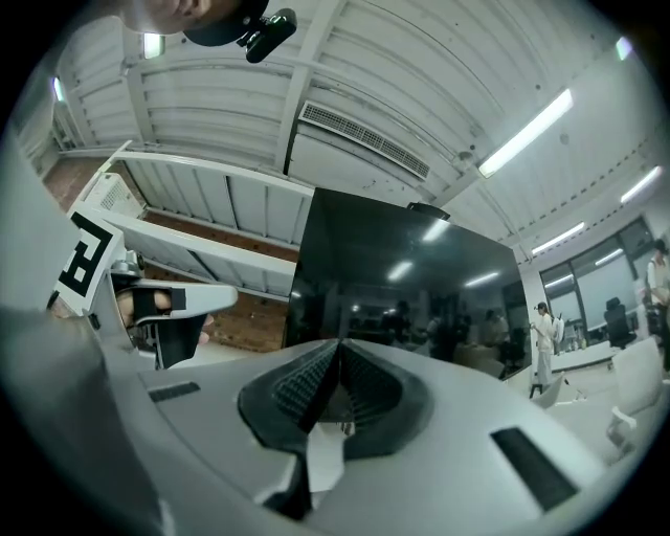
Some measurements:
camera depth of the spot at x=424, y=217: 576mm
the spot at x=211, y=217 compared to the spot at x=467, y=172, nearer: the spot at x=211, y=217
closer one (the spot at x=318, y=219, the spot at x=271, y=302): the spot at x=318, y=219
camera range to the spot at x=331, y=172: 1333mm
the spot at x=305, y=243 distance from the spot at x=318, y=219: 97mm
distance from camera to the spot at x=305, y=243: 442mm
estimated 3D distance, the spot at x=211, y=217 to the spot at x=331, y=172: 1068mm
